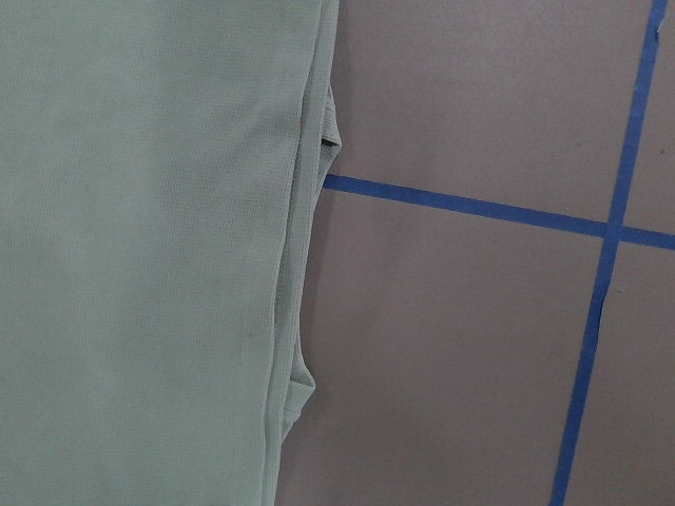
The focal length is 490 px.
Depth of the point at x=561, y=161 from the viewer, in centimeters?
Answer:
The camera is 32cm from the point at x=561, y=161.
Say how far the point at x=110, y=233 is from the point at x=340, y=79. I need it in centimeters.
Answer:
Straight line: 18cm.
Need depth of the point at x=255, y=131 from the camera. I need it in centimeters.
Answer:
That's 32cm.
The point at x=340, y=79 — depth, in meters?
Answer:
Estimated at 0.32m.
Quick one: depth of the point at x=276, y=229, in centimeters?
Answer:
Its depth is about 32cm.
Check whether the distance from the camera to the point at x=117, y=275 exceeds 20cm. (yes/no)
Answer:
yes
